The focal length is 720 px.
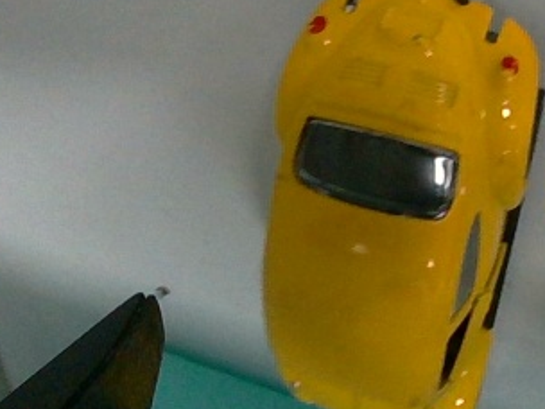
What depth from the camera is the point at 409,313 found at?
11.0 centimetres

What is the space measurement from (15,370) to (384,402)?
0.182m

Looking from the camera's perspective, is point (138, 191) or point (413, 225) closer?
point (413, 225)

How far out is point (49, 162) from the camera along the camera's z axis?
19.2 cm

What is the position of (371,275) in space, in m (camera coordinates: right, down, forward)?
(0.015, 0.011, 0.109)

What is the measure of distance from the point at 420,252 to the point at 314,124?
0.082 feet

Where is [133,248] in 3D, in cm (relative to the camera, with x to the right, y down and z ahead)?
(-3.6, 1.1, 19.7)

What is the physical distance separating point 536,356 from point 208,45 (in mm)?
99

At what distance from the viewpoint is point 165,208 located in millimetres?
183

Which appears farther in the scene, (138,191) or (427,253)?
(138,191)

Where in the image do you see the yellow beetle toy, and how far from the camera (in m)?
[397,208], 0.104 m

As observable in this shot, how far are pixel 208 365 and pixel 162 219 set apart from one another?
5.2 centimetres

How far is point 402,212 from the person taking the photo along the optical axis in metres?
0.104

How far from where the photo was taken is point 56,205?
201mm

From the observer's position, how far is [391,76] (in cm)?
10.5

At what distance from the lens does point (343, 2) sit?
0.383 ft

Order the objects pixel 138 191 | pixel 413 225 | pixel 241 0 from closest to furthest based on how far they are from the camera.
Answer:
pixel 413 225 → pixel 241 0 → pixel 138 191

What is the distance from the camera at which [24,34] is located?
0.557 feet
